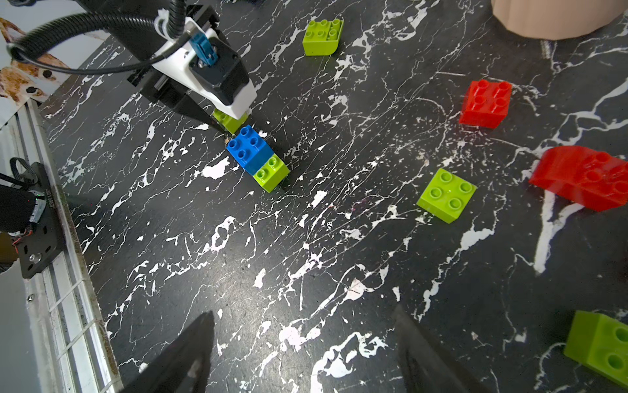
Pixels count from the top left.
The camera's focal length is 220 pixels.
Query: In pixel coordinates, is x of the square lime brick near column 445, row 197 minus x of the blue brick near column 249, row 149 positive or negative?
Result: positive
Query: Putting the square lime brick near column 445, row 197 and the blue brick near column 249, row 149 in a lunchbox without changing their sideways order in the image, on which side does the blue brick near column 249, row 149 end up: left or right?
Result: left
